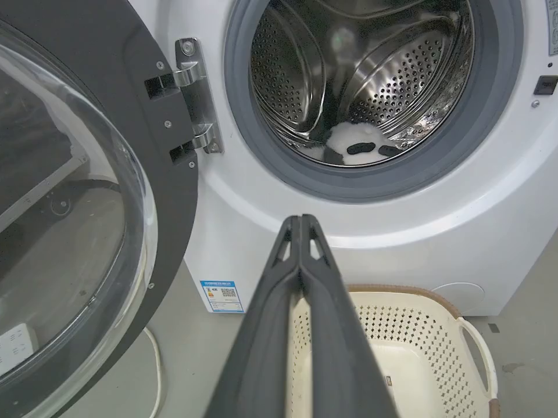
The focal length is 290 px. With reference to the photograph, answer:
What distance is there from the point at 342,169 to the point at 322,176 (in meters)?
0.04

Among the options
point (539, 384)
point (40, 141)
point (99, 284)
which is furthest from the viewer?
point (539, 384)

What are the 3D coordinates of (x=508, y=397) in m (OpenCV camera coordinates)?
(0.430, 0.355, 0.474)

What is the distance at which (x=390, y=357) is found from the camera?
1.794 ft

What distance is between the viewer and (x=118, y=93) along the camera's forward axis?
0.30 m

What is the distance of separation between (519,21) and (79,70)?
1.509 feet

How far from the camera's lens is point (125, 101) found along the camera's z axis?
30.7 cm

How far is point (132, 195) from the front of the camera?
26.3 cm

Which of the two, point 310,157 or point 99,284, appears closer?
point 99,284

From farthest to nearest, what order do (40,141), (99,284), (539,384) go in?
(539,384)
(99,284)
(40,141)

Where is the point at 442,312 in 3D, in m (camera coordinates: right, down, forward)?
(0.294, 0.186, 0.484)

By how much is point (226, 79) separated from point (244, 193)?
0.17m

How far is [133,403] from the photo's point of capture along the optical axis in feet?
1.80

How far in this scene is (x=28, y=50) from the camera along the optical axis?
236mm

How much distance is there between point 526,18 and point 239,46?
0.33 meters

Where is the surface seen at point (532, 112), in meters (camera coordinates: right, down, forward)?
(0.334, -0.129, 0.350)

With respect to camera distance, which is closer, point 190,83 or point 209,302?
point 190,83

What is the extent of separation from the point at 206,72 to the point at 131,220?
21.9 cm

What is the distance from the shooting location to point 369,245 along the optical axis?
0.48 meters

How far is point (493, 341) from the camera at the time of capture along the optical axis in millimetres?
560

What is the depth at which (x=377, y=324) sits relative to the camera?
55.3cm

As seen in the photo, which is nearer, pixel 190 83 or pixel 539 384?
pixel 190 83

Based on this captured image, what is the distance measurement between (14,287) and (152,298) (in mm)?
139
